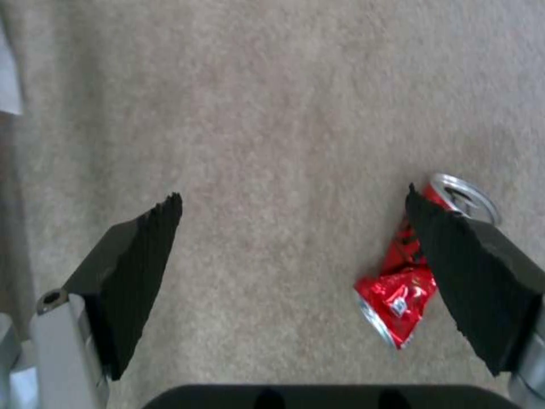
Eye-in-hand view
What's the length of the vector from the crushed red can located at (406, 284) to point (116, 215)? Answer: That's roughly 371 mm.
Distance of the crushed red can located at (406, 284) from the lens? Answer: I'd say 233 mm.
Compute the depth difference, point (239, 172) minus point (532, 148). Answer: 93 mm behind.
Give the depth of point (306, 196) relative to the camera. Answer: Looks like 288 mm.
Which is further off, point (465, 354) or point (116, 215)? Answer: Point (116, 215), by depth.
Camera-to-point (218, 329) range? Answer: 359 mm, roughly.
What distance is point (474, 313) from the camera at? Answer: Approximately 84 mm.
